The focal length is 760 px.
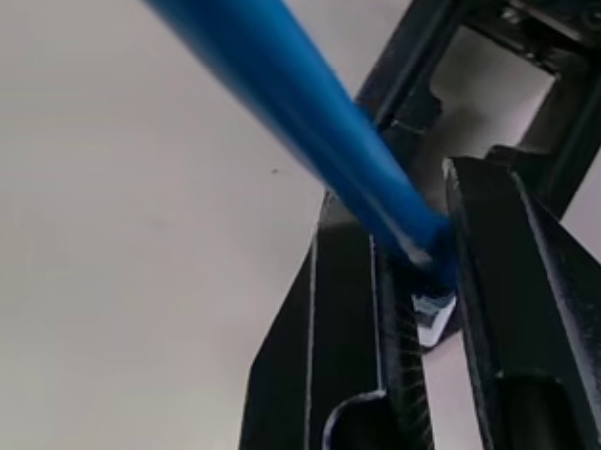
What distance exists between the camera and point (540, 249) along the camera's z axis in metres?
0.072

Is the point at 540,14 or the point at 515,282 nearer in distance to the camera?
the point at 515,282

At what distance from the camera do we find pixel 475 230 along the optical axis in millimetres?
75

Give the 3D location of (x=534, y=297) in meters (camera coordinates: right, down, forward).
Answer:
(0.021, 0.006, 0.067)

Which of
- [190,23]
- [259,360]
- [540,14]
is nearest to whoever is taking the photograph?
[190,23]

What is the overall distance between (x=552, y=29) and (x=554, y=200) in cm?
3.0

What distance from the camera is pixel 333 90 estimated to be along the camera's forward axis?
0.058 meters

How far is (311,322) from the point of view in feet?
0.236

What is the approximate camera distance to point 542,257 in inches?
2.80

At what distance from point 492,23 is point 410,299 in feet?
0.253

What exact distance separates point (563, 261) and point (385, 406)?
2.2 cm

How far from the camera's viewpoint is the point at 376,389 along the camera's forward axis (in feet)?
0.211

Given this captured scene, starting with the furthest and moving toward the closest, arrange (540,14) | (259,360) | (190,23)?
(540,14), (259,360), (190,23)

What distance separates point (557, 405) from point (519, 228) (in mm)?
20

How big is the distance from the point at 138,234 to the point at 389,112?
76mm

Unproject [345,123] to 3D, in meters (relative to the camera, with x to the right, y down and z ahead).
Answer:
(0.004, -0.008, 0.060)

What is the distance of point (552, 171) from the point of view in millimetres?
131

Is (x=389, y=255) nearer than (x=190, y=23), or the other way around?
(x=190, y=23)

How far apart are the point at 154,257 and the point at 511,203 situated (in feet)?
0.393

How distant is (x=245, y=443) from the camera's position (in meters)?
0.067

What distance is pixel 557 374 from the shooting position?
0.201 feet

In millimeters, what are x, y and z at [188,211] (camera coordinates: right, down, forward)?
(-27, -4, 185)
